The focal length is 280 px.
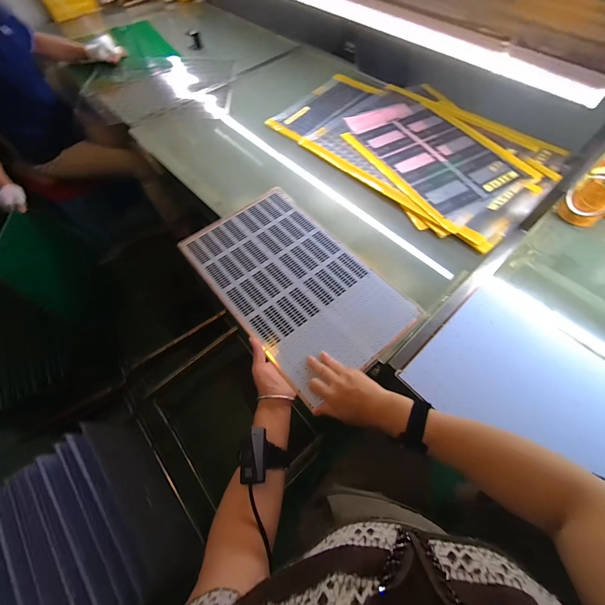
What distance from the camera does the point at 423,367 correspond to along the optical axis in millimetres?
527

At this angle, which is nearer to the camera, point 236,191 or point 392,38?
point 236,191

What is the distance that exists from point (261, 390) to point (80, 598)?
668mm

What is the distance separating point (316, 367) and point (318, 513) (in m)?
0.253

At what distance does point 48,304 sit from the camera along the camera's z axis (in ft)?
3.438

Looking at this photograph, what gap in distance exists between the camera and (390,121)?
856 mm

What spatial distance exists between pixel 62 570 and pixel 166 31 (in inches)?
88.34

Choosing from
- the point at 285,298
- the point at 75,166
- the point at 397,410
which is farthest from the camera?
the point at 75,166

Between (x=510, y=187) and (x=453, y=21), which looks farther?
(x=453, y=21)

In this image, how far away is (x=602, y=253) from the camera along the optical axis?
0.723m

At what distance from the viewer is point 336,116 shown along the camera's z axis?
0.884m

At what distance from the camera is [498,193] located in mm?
716

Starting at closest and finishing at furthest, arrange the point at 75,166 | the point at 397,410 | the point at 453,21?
the point at 397,410
the point at 453,21
the point at 75,166

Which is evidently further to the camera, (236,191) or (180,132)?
(180,132)

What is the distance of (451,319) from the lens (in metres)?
0.566

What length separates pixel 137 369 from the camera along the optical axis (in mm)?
1036

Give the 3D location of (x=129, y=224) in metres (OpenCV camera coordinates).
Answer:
(-0.816, -0.369, 1.314)

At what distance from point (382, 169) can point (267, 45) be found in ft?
2.477

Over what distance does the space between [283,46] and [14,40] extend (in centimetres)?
91.4

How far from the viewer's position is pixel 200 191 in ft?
2.465

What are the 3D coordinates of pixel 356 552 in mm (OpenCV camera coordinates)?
(47, 218, 243)

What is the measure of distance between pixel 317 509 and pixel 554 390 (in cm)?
56.1

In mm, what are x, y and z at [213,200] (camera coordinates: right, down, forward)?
(-231, -265, 725)
